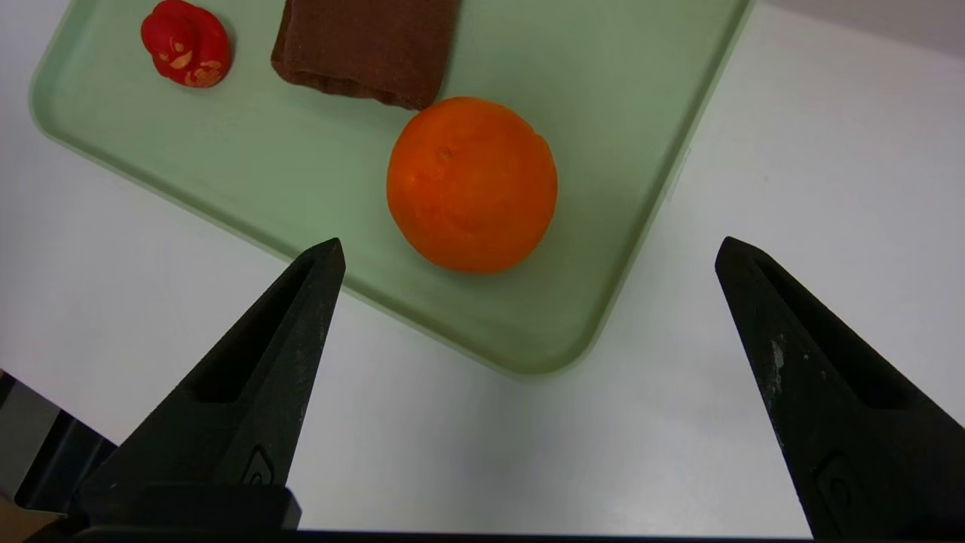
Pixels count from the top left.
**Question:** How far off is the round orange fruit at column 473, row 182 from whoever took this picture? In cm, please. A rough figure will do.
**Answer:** 19 cm

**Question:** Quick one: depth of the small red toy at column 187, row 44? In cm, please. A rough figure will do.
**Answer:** 27 cm

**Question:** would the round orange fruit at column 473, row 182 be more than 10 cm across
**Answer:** No

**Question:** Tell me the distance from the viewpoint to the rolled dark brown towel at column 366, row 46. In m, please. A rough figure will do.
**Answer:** 0.22 m

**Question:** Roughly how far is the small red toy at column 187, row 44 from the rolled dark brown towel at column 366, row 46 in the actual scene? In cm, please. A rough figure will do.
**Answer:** 12 cm

